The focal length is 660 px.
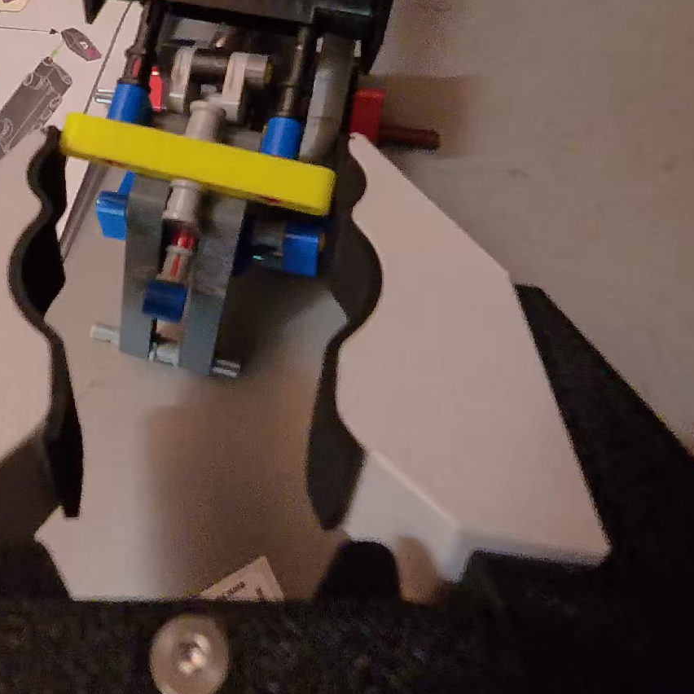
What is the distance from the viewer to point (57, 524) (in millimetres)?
163

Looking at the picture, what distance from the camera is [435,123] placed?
18.7 cm

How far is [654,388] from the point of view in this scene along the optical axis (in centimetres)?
16.3

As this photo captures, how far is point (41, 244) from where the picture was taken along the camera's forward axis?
0.092 m

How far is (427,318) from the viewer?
92 millimetres

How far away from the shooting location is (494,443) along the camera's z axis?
0.080m

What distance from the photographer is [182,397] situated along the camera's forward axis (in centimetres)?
17.0

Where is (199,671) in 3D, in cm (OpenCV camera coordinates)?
(-1.3, 2.5, 5.8)

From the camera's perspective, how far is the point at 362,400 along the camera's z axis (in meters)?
0.081

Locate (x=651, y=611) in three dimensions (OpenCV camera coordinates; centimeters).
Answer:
(2.4, 2.1, 7.0)

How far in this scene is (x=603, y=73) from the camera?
0.187m
